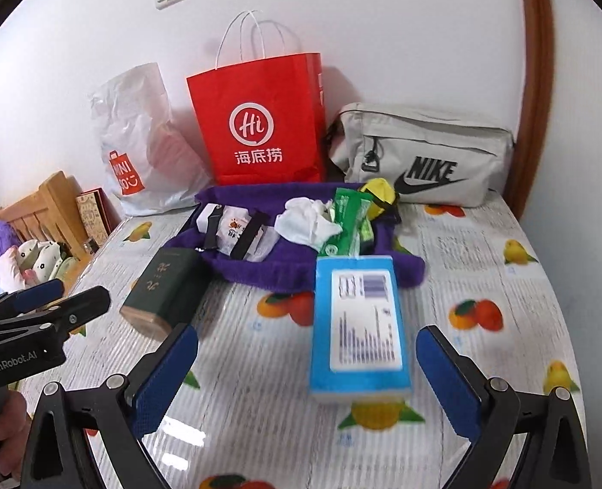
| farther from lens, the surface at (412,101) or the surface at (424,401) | the surface at (412,101) |
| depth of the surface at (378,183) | 0.41 meters |
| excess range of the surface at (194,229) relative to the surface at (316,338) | 0.20 meters |
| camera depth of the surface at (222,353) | 0.29 meters |
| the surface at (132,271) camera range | 0.42 meters |
